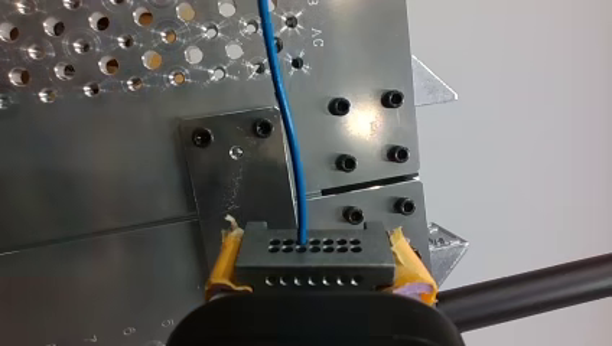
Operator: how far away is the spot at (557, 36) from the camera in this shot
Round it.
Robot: 28 cm from the camera.
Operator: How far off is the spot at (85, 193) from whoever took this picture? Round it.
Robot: The depth is 22 cm.
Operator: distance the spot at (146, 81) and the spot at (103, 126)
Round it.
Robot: ~3 cm
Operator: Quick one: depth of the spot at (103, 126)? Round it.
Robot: Around 21 cm.
